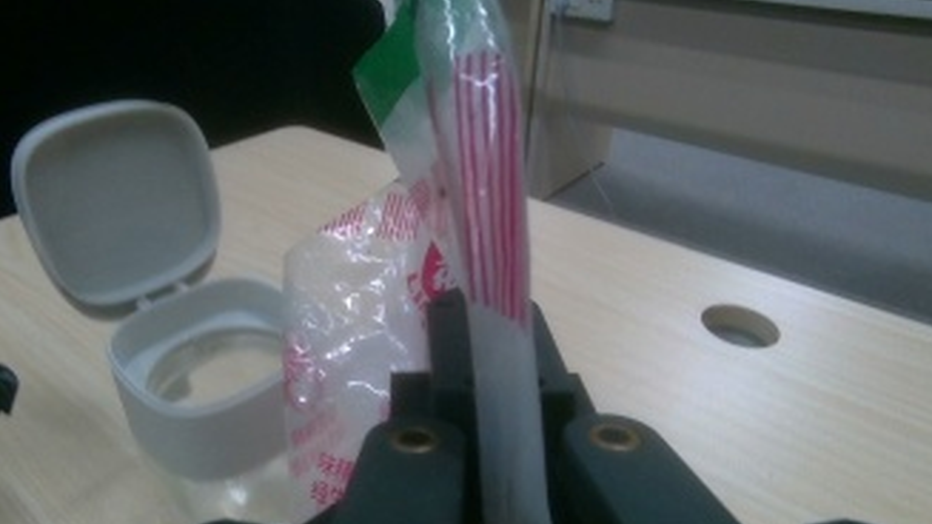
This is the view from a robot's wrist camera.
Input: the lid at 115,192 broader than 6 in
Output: nope
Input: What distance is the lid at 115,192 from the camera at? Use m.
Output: 0.239 m
